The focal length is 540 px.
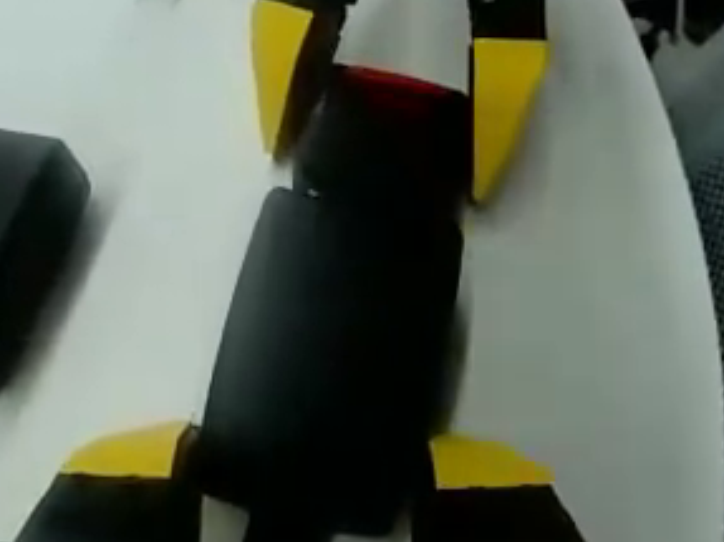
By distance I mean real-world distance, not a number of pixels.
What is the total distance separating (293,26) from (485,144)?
6.8cm

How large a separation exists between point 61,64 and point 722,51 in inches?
11.36

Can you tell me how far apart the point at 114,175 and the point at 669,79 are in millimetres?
244

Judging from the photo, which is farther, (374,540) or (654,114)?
(654,114)

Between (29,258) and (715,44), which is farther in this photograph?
(715,44)

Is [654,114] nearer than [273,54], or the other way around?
[273,54]

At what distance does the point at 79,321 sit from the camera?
5.42 inches

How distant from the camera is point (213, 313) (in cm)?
14.4

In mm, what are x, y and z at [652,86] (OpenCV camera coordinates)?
(137, -78, 210)

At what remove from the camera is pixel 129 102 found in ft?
0.58

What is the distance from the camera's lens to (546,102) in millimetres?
196

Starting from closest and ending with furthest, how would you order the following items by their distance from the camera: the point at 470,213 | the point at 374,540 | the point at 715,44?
the point at 374,540
the point at 470,213
the point at 715,44

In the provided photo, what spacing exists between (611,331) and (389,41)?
0.14 m

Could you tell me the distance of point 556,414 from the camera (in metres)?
0.14

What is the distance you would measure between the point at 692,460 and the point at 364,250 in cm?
12.3

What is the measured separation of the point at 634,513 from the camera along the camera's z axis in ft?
0.42

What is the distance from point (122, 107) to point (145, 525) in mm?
152

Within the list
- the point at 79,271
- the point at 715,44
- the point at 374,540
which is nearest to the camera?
the point at 374,540

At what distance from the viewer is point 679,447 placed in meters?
0.14

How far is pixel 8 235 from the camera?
117mm

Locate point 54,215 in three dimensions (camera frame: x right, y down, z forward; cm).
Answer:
(-8.7, -1.3, 13.3)

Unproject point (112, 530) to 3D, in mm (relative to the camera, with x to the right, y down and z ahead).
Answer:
(-38, 43, 72)

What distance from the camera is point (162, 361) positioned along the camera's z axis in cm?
13.6
